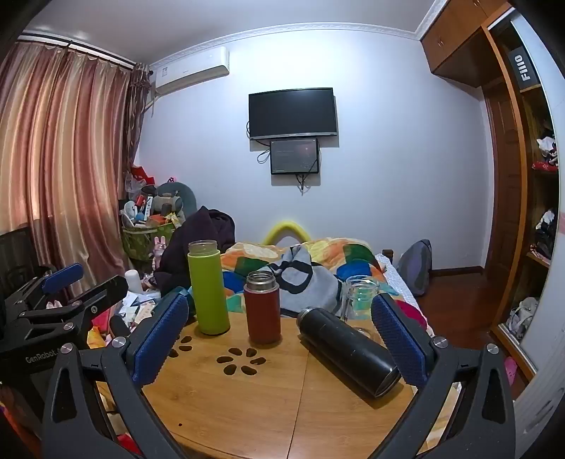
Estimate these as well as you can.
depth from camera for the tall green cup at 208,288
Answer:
The camera is 37.4 centimeters from the tall green cup at 208,288.
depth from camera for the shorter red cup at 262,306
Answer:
The camera is 34.9 centimeters from the shorter red cup at 262,306.
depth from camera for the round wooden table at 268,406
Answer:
The camera is 21.9 centimeters from the round wooden table at 268,406.
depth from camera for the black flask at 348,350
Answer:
The camera is 26.1 centimeters from the black flask at 348,350.
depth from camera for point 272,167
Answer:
The camera is 177.3 centimeters from point 272,167.
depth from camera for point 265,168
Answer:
The camera is 185.2 centimeters from point 265,168.
